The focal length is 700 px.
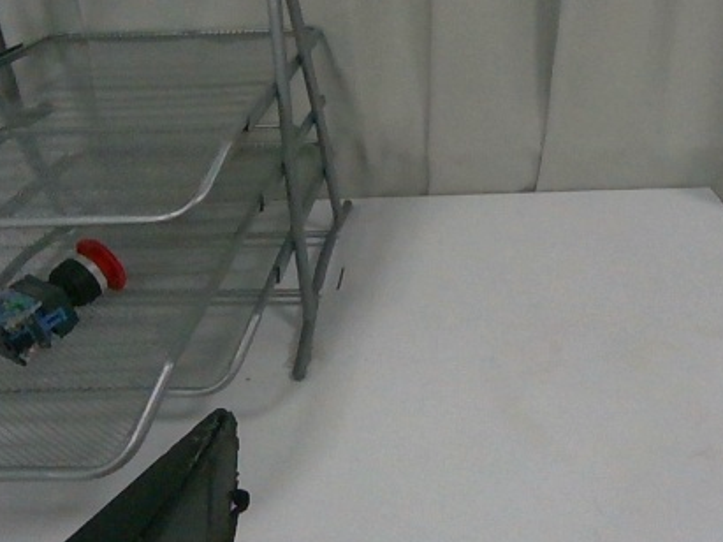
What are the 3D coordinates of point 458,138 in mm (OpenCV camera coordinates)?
(96, -131, 684)

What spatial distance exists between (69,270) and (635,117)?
518mm

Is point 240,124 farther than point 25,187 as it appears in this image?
No

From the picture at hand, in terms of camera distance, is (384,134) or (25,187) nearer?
(25,187)

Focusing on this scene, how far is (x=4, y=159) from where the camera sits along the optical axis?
0.599m

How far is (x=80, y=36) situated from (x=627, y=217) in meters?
0.539

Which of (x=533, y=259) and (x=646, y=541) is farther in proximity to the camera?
(x=533, y=259)

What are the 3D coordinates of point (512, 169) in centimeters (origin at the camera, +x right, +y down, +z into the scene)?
(15.5, -10.3, 70.3)

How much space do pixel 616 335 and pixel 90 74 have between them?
1.738 feet

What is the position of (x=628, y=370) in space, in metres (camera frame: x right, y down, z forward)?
(0.191, 0.071, 0.484)

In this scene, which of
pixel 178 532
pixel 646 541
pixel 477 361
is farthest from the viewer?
pixel 477 361

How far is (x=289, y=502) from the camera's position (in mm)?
417

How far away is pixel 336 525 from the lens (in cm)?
40.1

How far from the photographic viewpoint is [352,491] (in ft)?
1.377

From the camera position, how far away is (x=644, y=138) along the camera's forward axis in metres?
0.674

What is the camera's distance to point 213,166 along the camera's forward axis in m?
0.397

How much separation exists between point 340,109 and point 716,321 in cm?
39.0

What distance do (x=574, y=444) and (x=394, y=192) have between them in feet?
1.207

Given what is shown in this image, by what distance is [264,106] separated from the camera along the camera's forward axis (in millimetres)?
483

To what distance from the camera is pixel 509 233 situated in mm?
652

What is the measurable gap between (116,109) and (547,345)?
435 mm

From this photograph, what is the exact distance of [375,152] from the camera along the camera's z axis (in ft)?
2.313

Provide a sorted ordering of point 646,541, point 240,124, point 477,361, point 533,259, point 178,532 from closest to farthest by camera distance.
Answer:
point 178,532 → point 646,541 → point 240,124 → point 477,361 → point 533,259
